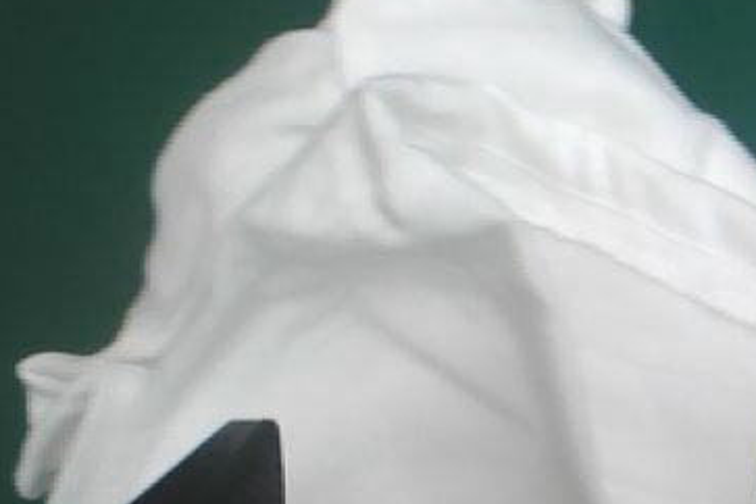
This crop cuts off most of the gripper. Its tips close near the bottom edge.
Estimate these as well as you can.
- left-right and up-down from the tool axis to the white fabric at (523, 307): right by 0.2 cm / down by 3.3 cm
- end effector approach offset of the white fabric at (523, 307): 12.3 cm
